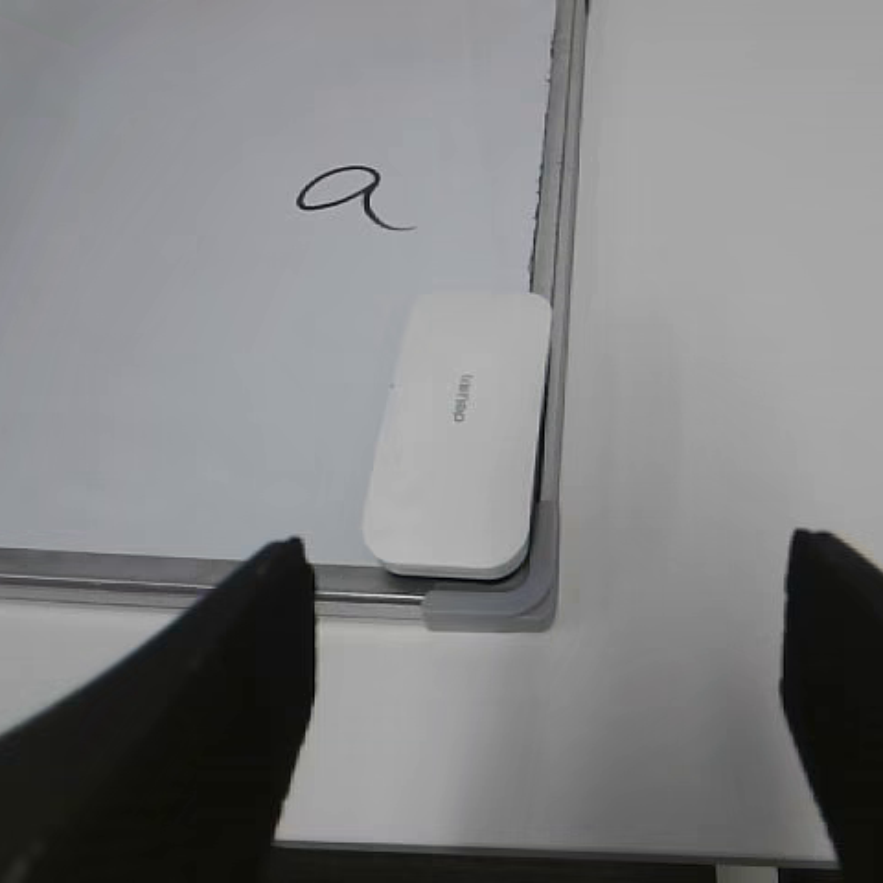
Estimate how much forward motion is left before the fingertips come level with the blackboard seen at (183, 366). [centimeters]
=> 28.3 cm
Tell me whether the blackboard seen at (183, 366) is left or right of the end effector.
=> left
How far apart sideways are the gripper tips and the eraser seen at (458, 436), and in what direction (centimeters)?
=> left 3.0 cm
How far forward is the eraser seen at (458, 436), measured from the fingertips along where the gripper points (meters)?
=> 0.212 m
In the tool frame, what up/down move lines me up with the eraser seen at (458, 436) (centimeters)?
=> down 8.0 cm
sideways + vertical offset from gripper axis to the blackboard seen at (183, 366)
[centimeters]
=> left 15.8 cm; down 7.8 cm
